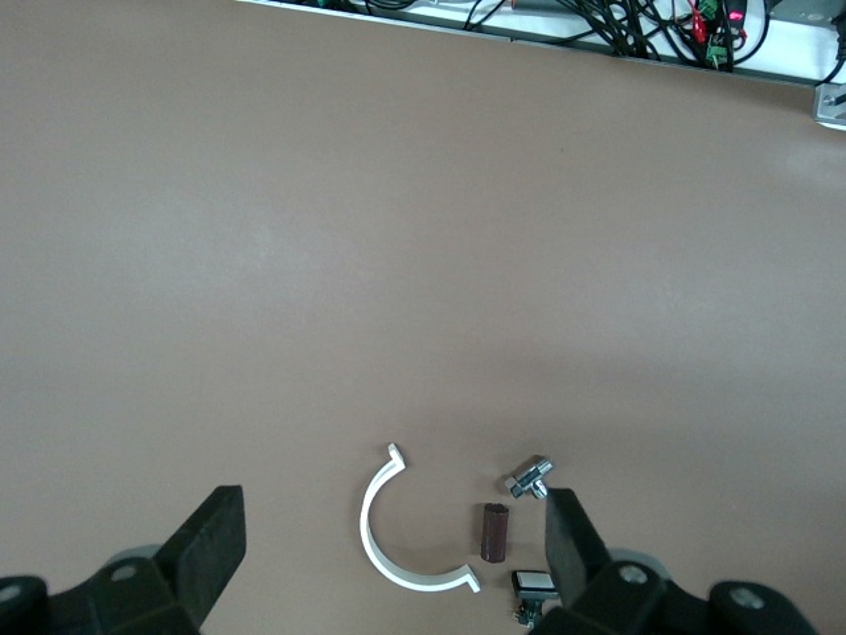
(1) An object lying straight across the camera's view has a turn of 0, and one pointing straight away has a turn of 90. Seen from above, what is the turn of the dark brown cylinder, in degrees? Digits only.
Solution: 85
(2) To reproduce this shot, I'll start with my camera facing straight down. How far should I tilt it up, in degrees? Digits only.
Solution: 3
